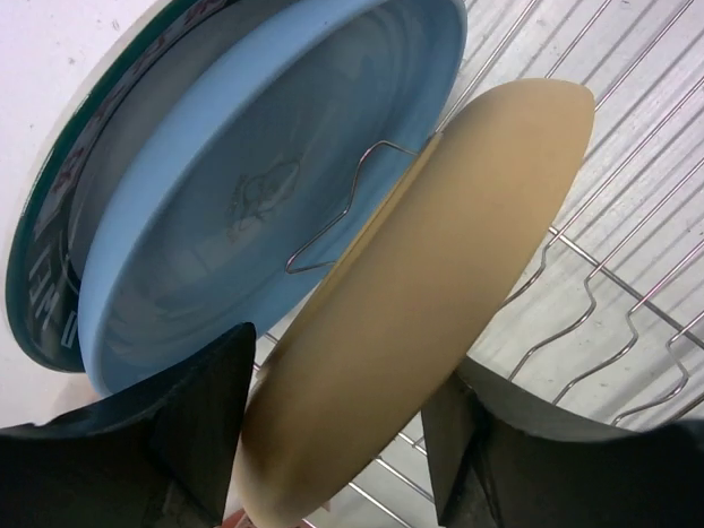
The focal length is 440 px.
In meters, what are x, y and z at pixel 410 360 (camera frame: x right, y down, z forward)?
(0.013, 0.021, 0.095)

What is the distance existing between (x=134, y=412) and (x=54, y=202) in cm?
5.7

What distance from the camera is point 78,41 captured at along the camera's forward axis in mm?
302

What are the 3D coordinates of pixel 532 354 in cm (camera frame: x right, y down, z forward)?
(12.3, 6.2, 29.7)

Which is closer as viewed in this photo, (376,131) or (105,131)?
(105,131)

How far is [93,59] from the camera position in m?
0.304

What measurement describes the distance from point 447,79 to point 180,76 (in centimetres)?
14.3

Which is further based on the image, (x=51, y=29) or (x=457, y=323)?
(x=51, y=29)

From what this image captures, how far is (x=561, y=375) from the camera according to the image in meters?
0.297

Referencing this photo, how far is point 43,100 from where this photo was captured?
0.321m

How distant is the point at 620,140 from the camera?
0.819 feet

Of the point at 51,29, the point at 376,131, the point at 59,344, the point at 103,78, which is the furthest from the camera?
the point at 51,29

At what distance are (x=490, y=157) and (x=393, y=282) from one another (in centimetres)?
3.4

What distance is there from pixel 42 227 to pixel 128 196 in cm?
2.4

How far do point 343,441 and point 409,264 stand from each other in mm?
43

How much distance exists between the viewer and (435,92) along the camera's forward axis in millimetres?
216

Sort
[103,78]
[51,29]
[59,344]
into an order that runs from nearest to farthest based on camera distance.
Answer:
[103,78]
[59,344]
[51,29]

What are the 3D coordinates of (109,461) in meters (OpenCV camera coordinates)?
(-0.035, 0.028, 0.062)

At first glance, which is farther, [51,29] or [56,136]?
[51,29]

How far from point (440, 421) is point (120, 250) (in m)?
0.087

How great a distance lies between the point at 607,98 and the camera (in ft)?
0.802

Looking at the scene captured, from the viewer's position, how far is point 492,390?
0.088m

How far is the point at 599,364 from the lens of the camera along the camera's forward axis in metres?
0.290
